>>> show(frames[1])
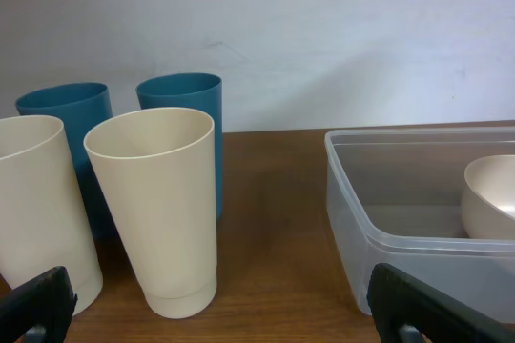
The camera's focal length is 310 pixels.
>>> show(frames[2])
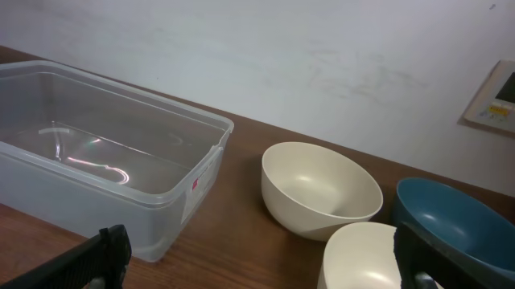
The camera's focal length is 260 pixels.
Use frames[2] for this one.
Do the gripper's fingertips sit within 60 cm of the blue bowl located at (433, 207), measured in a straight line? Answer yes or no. Yes.
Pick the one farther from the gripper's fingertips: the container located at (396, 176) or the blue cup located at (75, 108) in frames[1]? container
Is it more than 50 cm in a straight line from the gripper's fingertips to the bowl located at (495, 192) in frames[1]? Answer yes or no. No.
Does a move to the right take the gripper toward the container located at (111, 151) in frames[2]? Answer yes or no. No.
